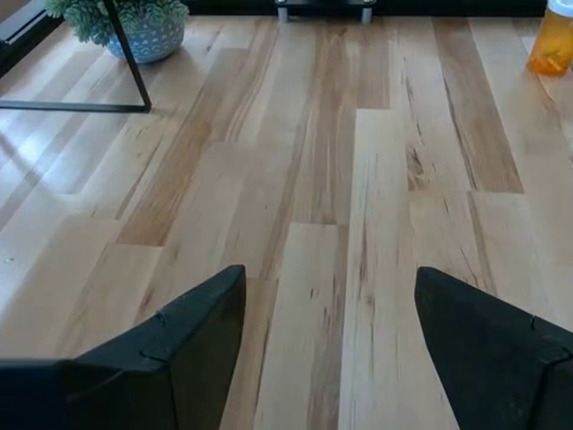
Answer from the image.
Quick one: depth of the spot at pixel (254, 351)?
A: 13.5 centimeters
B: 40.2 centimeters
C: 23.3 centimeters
C: 23.3 centimeters
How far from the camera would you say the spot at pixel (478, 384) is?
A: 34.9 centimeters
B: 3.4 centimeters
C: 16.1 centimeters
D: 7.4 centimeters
D: 7.4 centimeters
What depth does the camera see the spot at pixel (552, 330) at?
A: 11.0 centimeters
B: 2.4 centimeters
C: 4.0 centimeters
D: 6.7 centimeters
D: 6.7 centimeters
